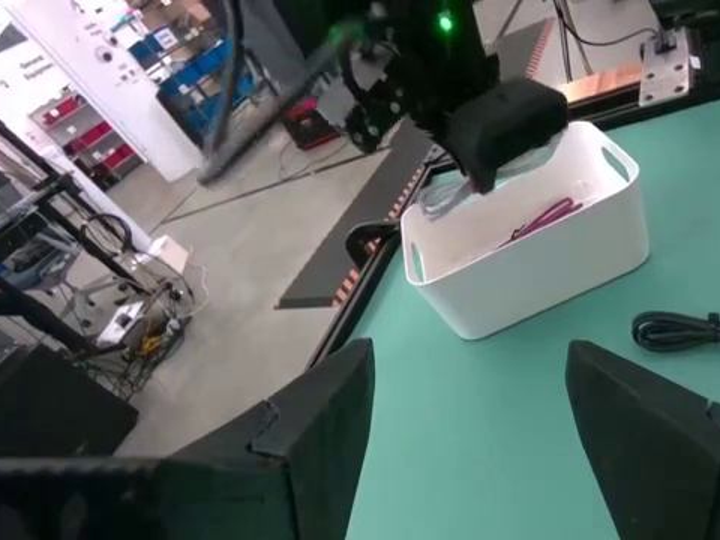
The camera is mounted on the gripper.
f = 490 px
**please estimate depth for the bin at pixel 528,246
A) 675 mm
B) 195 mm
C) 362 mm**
C

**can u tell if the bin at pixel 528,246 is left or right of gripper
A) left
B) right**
B

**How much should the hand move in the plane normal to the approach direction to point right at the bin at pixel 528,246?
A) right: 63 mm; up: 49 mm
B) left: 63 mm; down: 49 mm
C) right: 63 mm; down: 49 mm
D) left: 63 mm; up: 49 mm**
C

